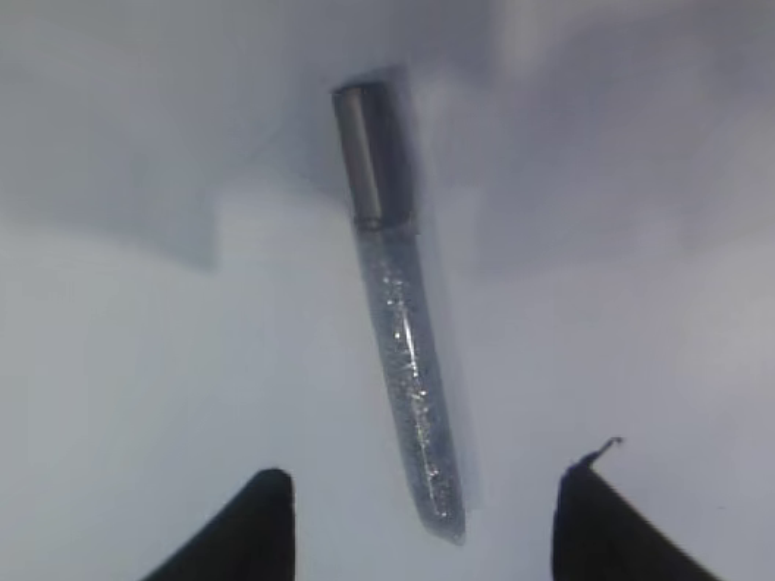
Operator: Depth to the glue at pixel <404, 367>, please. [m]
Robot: About 0.188m
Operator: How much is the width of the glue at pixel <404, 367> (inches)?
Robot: About 0.6in
